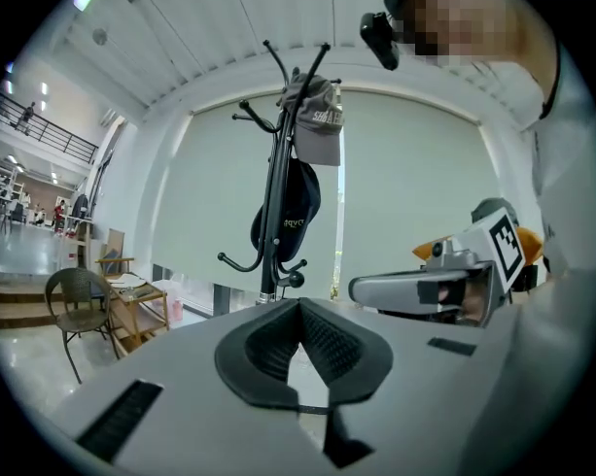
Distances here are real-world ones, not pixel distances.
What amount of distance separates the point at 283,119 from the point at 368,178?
77.9 centimetres

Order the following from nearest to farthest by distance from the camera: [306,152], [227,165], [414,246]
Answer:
[306,152], [414,246], [227,165]

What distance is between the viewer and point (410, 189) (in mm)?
833

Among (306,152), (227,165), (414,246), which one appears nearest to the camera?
(306,152)

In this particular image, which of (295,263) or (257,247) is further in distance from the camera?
(295,263)

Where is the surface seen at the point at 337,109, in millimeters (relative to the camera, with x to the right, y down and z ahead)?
(87, -279, 247)

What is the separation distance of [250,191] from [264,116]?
2.495 ft

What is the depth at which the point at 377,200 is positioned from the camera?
0.866 m

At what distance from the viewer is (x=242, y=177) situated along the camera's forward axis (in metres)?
1.015

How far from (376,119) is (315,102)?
43.87 inches

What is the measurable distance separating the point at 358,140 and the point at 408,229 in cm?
73.7

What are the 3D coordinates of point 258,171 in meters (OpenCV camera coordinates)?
(-0.295, -0.491, 0.999)

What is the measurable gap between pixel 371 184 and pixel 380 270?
0.567m

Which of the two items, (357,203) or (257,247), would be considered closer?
(257,247)

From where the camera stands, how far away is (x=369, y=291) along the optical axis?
0.120 metres

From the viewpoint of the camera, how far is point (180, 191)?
3.637 feet

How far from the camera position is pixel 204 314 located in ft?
3.343

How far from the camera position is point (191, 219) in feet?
3.469

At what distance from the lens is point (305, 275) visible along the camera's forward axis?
0.901 meters

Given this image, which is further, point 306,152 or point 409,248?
point 409,248

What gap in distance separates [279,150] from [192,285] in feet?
4.495

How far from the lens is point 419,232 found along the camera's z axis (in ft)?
2.643

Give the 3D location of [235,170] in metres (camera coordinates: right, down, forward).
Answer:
(-0.490, -0.527, 1.031)
